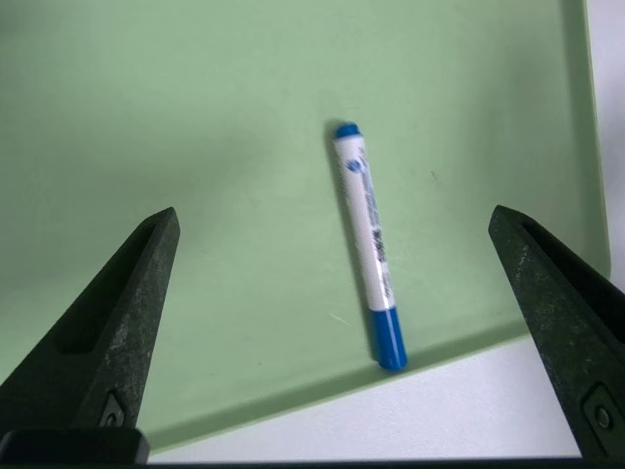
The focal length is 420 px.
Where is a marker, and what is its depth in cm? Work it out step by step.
Position in the image: (348, 142)
Edges: (345, 123), (395, 370)
Apparent size = sqrt((395 - 345)^2 + (370 - 123)^2) = 252 px
True size: about 14.6 cm
Distance = focal length * true size / apparent size = 420 * 14.6 / 252 = 24.3 cm
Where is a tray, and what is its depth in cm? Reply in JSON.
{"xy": [88, 113], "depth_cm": 21.7}
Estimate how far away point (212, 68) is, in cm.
22.7
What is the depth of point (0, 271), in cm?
21.6
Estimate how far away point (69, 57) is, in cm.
21.3
